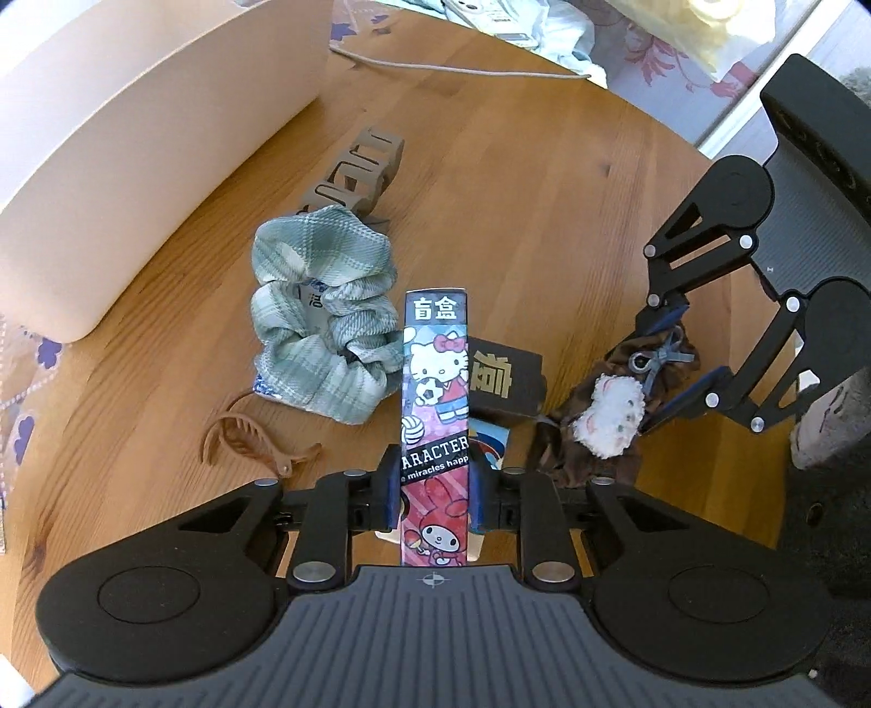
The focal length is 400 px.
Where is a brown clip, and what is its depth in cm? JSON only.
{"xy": [244, 441], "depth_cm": 17.3}
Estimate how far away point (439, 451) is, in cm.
12.8
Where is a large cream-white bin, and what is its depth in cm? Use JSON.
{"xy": [136, 125], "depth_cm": 11.3}
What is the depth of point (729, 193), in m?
0.157
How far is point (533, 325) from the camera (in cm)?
21.9
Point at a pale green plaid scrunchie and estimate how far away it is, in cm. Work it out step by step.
Location: (321, 321)
Opposite edges: (317, 210), (334, 420)
Size in the image = sqrt((334 - 317)**2 + (420 - 210)**2) = 211 px
True size ~ 7.7 cm
Depth = focal length * true size / size in the image = 400 * 7.7 / 211 = 14.6 cm
